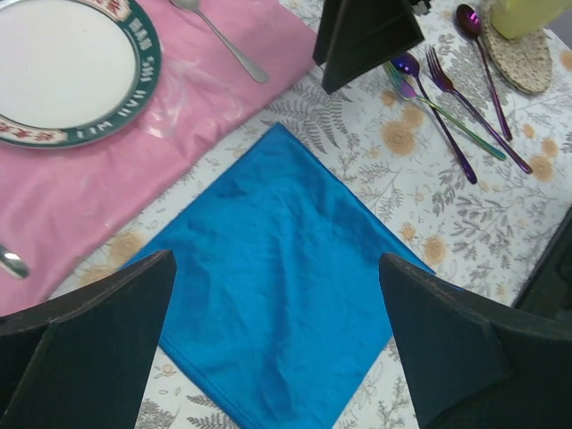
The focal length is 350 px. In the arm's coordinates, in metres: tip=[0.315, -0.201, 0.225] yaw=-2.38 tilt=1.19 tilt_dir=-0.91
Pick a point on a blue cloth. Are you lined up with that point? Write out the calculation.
Blue cloth: at (277, 326)
Where the gripper would land if it went straight down: (227, 295)
Gap right in the picture ≈ 0.050 m
Gap up in the picture ≈ -0.029 m
Picture right, in the arm's axes = (cos(yaw), sin(yaw)) = (cos(-2.38), sin(-2.38)) = (-0.724, -0.690)
Picture up, in the arm's axes = (-sin(yaw), cos(yaw)) = (0.690, -0.724)
Move = gap right × picture right + gap up × picture up = 0.050 × (-0.724, -0.690) + (-0.029) × (0.690, -0.724) = (-0.056, -0.014) m
New position = tip + move = (0.315, -0.201) + (-0.056, -0.014) = (0.259, -0.215) m
Length of the move = √((-0.056)² + (-0.014)²) = 0.058 m
Lined up (within 0.02 m)? 0.058 ≥ 0.02, so no
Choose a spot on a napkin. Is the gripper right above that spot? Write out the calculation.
Napkin: at (66, 198)
Where the gripper would land if it went straight down: (227, 295)
Gap right in the picture ≈ -0.150 m
Gap up in the picture ≈ 0.081 m
Picture right, in the arm's axes = (cos(yaw), sin(yaw)) = (cos(-2.38), sin(-2.38)) = (-0.724, -0.690)
Picture up, in the arm's axes = (-sin(yaw), cos(yaw)) = (0.690, -0.724)
Move = gap right × picture right + gap up × picture up = -0.150 × (-0.724, -0.690) + 0.081 × (0.690, -0.724) = (0.164, 0.045) m
New position = tip + move = (0.315, -0.201) + (0.164, 0.045) = (0.479, -0.156) m
Length of the move = √(0.164² + 0.045²) = 0.170 m
Lined up (within 0.02 m)? 0.170 ≥ 0.02, so no
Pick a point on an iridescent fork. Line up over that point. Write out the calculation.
Iridescent fork: at (404, 88)
Where the gripper would land if it went straight down: (227, 295)
Gap right in the picture ≈ 0.214 m
Gap up in the picture ≈ 0.263 m
Picture right, in the arm's axes = (cos(yaw), sin(yaw)) = (cos(-2.38), sin(-2.38)) = (-0.724, -0.690)
Picture up, in the arm's axes = (-sin(yaw), cos(yaw)) = (0.690, -0.724)
Move = gap right × picture right + gap up × picture up = 0.214 × (-0.724, -0.690) + 0.263 × (0.690, -0.724) = (0.027, -0.338) m
New position = tip + move = (0.315, -0.201) + (0.027, -0.338) = (0.342, -0.539) m
Length of the move = √(0.027² + (-0.338)²) = 0.339 m
Lined up already (within 0.02 m)? 0.339 ≥ 0.02, so no
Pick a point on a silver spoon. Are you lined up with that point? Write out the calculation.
Silver spoon: at (259, 75)
Where the gripper would land if it went straight down: (227, 295)
Gap right in the picture ≈ 0.025 m
Gap up in the picture ≈ 0.245 m
Picture right, in the arm's axes = (cos(yaw), sin(yaw)) = (cos(-2.38), sin(-2.38)) = (-0.724, -0.690)
Picture up, in the arm's axes = (-sin(yaw), cos(yaw)) = (0.690, -0.724)
Move = gap right × picture right + gap up × picture up = 0.025 × (-0.724, -0.690) + 0.245 × (0.690, -0.724) = (0.151, -0.195) m
New position = tip + move = (0.315, -0.201) + (0.151, -0.195) = (0.466, -0.396) m
Length of the move = √(0.151² + (-0.195)²) = 0.247 m
Lined up (within 0.02 m)? 0.247 ≥ 0.02, so no
